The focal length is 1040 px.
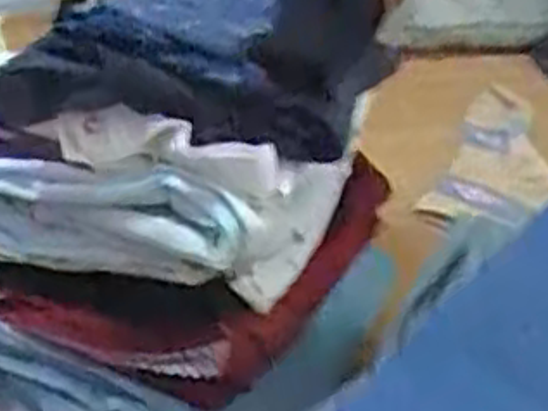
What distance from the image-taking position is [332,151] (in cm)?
59.8

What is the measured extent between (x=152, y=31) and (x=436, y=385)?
0.257 meters

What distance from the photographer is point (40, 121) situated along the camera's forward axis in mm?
573

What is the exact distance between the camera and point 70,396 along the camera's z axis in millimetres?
637

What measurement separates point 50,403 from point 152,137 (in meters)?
0.196

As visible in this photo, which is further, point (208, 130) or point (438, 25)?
point (438, 25)

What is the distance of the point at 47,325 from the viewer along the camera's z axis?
637mm

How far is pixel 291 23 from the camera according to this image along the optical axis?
0.739 meters

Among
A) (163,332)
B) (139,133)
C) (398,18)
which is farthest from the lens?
(398,18)

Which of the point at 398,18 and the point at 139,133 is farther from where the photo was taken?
the point at 398,18

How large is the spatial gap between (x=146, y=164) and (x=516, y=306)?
0.750 ft

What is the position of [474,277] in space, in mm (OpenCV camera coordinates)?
(114, 41, 616)

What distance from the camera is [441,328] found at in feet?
2.014

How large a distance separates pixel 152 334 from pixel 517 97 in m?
0.603

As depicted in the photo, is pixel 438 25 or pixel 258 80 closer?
pixel 258 80

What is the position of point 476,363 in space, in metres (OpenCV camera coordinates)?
(0.114, 0.090, 0.616)

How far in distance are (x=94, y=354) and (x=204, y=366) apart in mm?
73

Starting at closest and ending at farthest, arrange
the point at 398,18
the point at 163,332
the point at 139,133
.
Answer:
1. the point at 139,133
2. the point at 163,332
3. the point at 398,18

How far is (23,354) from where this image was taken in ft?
2.121

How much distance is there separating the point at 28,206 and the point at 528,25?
777 mm

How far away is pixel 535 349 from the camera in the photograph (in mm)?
620

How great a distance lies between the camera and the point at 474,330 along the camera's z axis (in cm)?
61.6

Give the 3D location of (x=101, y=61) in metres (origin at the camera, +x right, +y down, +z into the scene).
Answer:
(-0.093, -0.077, 0.550)
